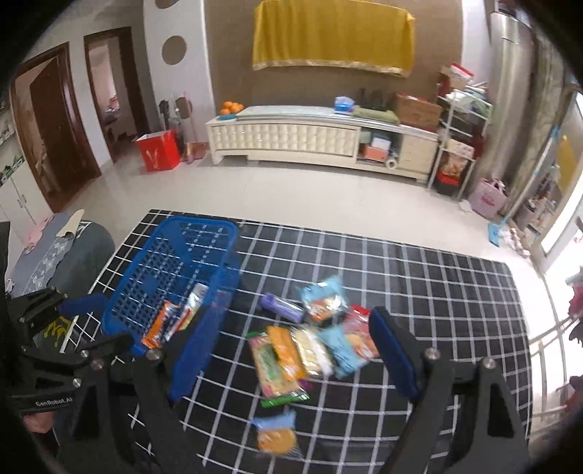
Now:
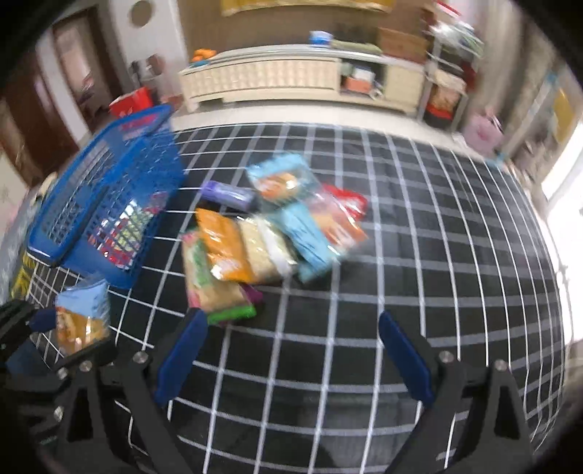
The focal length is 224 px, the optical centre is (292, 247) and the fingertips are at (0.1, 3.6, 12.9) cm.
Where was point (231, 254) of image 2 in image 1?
[293, 361]
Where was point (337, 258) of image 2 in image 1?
[360, 364]
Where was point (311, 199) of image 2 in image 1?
[346, 323]
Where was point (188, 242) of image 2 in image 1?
[256, 346]
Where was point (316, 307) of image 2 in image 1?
[343, 392]
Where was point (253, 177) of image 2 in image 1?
[305, 300]
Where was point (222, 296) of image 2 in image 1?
[287, 388]
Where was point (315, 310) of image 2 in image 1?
[343, 393]
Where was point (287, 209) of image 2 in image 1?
[329, 330]
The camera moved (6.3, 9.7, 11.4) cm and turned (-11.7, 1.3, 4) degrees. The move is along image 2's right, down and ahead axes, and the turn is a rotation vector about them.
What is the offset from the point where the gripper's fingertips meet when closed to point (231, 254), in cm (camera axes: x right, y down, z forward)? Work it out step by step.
Same point in image 1: (293, 361)
Lens distortion: small
Without the rotation = (293, 361) rotated by (11.7, -1.3, -4) degrees = (294, 308)
Parallax in x = 294 - 231 = 63 px
Pixels from centre = 294 - 292 = 2 px
Depth = (focal length * move right - pixels from centre * move ahead) / parallax = (224 * 6.3 - 2 * 11.4) / 63 = (1411.2 - 22.8) / 63 = 1388.4 / 63 = 22.0 cm
Right of the camera ~ -6.2 cm
Down from the camera ~ 0.7 cm
From the fingertips = (right, down, depth) - fingertips = (-6.2, 0.7, 22.0) - (0.1, 3.6, 12.9) = (-6.3, -2.9, 9.1) cm
Would the fingertips close on that exact spot? no
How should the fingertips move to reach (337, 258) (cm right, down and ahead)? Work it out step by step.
Same point in image 1: (360, 364)
Lens distortion: too large to triangulate
Estimated depth ~ 20.9 cm
Right of the camera = (x - centre x) * depth / focal length = (337 - 292) * 20.9 / 224 = 4.2 cm
Down from the camera = (y - centre y) * depth / focal length = (258 - 247) * 20.9 / 224 = 1.0 cm
From the fingertips = (right, down, depth) - fingertips = (4.2, 1.0, 20.9) - (0.1, 3.6, 12.9) = (4.1, -2.6, 8.0) cm
Would the fingertips close on that exact spot? no
